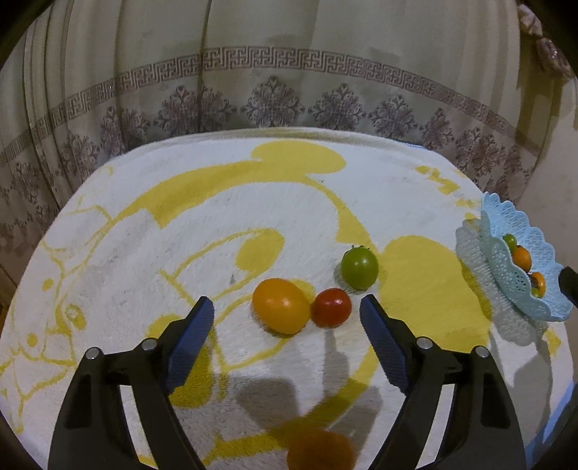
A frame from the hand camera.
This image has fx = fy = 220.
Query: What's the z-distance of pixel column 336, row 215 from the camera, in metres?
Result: 0.247 metres.
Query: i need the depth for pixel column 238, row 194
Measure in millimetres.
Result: It's roughly 259 millimetres from the lens.
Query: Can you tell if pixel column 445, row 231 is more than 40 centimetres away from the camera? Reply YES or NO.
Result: NO
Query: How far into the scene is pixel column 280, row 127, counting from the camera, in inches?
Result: About 15.5 inches.
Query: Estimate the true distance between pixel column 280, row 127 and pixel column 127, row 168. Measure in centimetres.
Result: approx 29.4 centimetres
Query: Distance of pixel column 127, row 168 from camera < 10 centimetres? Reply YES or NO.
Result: NO
